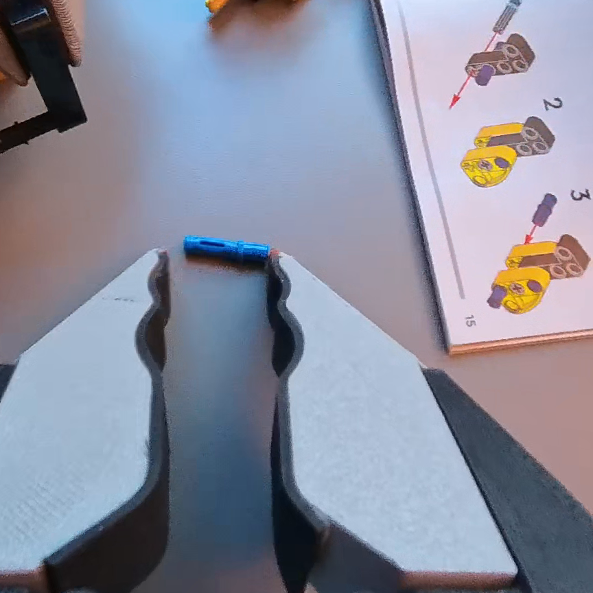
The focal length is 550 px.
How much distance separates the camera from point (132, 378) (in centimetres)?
8.8

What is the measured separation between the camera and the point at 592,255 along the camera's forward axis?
0.166m

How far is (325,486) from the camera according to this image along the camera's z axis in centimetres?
7.4

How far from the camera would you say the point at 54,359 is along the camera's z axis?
3.57 inches

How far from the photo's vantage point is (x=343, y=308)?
113 millimetres

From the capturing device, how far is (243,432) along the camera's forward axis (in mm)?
143

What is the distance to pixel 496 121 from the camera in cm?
17.4
